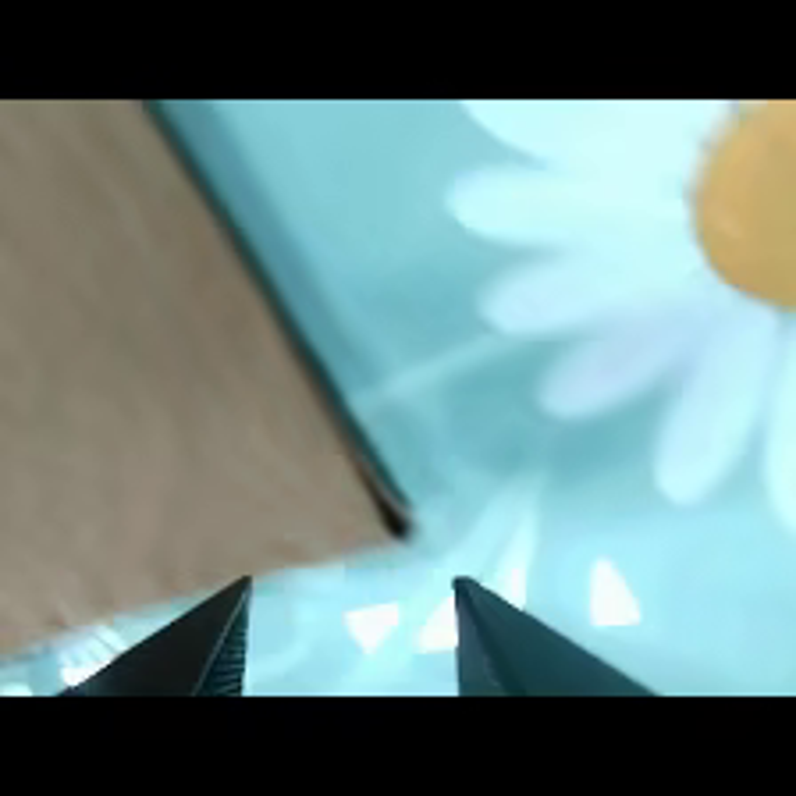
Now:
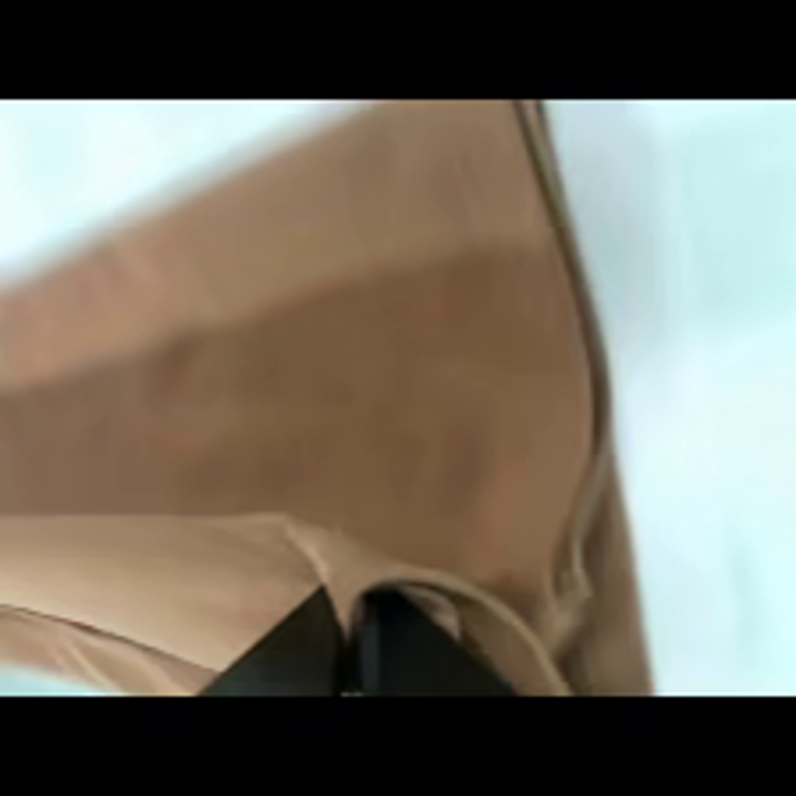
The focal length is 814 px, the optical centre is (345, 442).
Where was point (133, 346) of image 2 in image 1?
out of view
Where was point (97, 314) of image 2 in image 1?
out of view
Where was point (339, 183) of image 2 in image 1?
out of view
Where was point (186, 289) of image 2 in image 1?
out of view
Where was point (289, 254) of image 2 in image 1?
out of view
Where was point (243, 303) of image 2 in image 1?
out of view
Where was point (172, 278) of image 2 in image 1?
out of view
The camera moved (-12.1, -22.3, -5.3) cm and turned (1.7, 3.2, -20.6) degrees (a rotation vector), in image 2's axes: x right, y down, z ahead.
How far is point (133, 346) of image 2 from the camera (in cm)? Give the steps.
In image 1: out of view, so can't triangulate
Depth by eye ≈ 27.3 cm
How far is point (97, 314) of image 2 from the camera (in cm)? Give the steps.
In image 1: out of view, so can't triangulate
Depth by eye ≈ 28.0 cm
